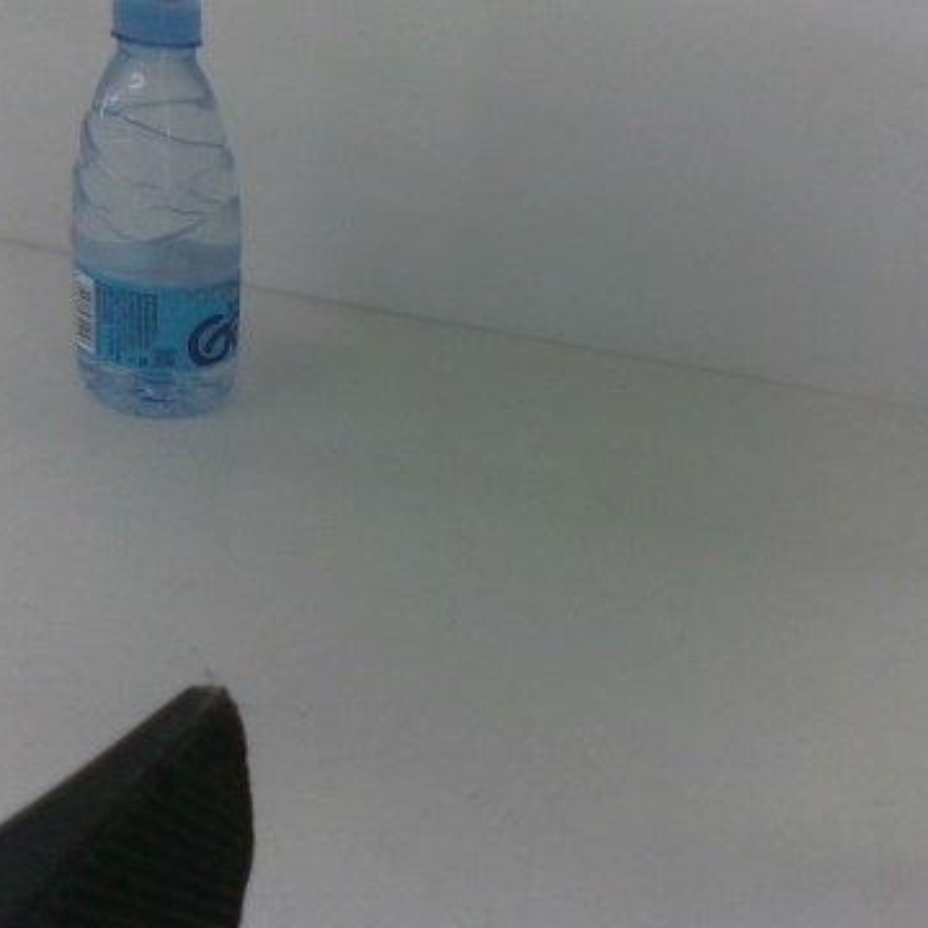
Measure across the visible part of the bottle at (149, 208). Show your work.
Actual span ≈ 6.5 cm
Edge pixels: (73, 208), (241, 208)
Span in the image = 241 − 73 = 168 px
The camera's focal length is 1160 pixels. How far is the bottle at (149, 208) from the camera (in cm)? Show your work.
Distance from the camera = focal length × actual span ÷ span in the image = 1160 × 6.5 ÷ 168 = 44.9 cm
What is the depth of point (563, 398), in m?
0.591
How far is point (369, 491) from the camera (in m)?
0.479
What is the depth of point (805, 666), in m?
0.434
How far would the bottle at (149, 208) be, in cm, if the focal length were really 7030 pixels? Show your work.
Distance from the camera = focal length × actual span ÷ span in the image = 7030 × 6.5 ÷ 168 = 272.0 cm
